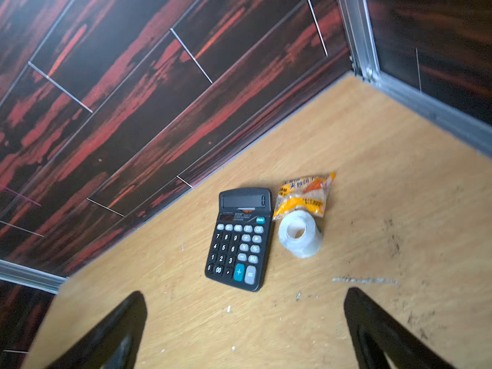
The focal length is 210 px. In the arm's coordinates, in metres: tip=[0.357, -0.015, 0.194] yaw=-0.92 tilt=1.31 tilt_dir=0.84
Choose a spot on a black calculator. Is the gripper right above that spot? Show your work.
Black calculator: pixel (238, 252)
Going straight down, the gripper lands at: (352, 352)
Error right in the picture: about -0.122 m
Error up in the picture: about 0.124 m
Picture right, in the arm's axes = (cos(yaw), sin(yaw)) = (cos(-0.92), sin(-0.92)) = (0.606, -0.796)
Picture up, in the arm's axes = (-sin(yaw), cos(yaw)) = (0.796, 0.606)
Move = error right * picture right + error up * picture up = -0.122 * (0.606, -0.796) + 0.124 * (0.796, 0.606) = (0.025, 0.172) m
New position = tip + move = (0.357, -0.015) + (0.025, 0.172) = (0.382, 0.157) m
Length of the move = sqrt(0.025^2 + 0.172^2) = 0.174 m
Lined up (within 0.02 m)? 0.174 >= 0.02, so no
